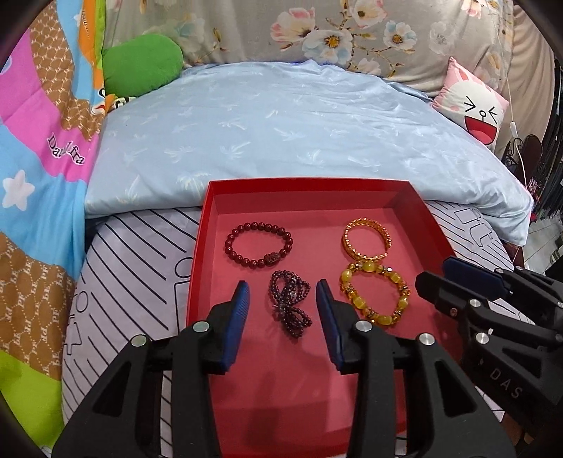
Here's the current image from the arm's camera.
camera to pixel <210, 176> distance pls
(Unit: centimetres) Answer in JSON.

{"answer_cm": 23.1}

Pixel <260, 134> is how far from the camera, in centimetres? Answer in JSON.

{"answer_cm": 30.7}

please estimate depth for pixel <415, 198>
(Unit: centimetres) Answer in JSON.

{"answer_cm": 22.4}

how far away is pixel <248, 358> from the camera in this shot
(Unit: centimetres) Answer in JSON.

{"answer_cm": 15.0}

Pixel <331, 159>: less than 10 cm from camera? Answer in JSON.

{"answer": false}

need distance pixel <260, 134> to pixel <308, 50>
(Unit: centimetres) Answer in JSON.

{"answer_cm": 73.3}

